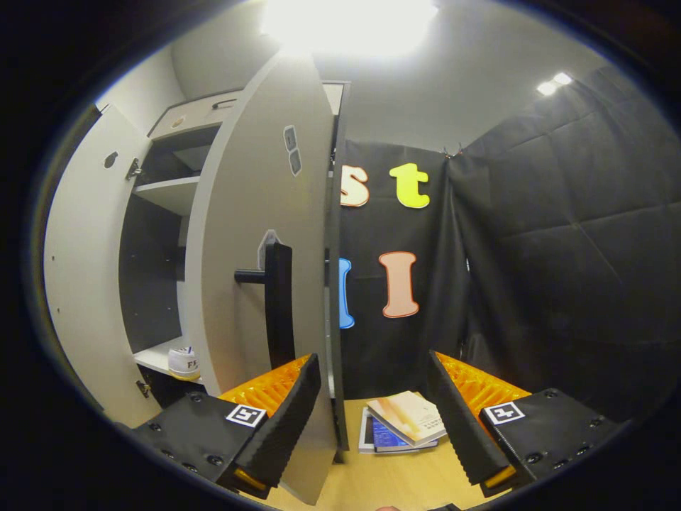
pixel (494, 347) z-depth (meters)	0.723
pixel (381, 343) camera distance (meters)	0.947
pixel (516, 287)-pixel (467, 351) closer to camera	pixel (516, 287)
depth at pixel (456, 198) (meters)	1.020
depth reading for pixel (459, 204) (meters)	0.999
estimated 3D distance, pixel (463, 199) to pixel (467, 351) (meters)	0.845
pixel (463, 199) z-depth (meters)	0.955
